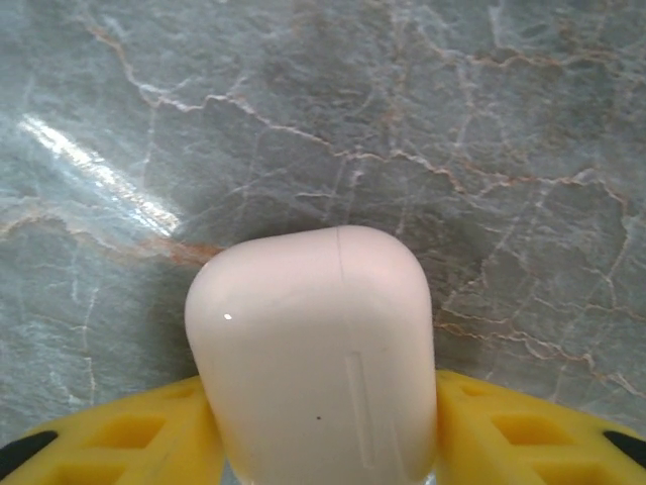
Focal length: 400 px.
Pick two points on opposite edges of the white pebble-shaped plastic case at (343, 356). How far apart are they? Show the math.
Actual size ≈ 4.2 cm
Edge pixels: (197, 364), (432, 352)
Apparent size = sqrt((432 - 197)^2 + (364 - 352)^2) = 235 px
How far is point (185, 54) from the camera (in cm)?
6.7
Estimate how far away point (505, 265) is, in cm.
8.3
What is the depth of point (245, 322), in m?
0.065
